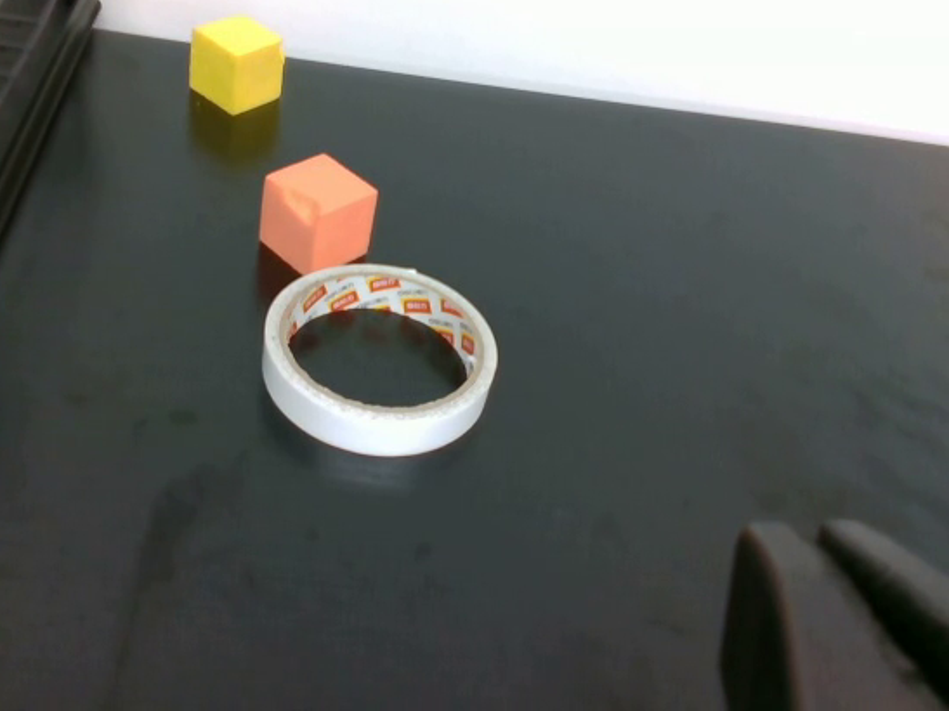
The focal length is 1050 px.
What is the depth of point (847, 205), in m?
0.591
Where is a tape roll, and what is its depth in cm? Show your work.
Position in the image: (346, 423)
Opposite edges: (264, 341), (491, 379)
Size in the image = sqrt((491 - 264)^2 + (379 - 341)^2) = 230 px
True size: about 8.8 cm
Distance = focal length * true size / size in the image = 1050 * 8.8 / 230 = 40.2 cm
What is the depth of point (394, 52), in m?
0.627
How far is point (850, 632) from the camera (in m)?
0.091
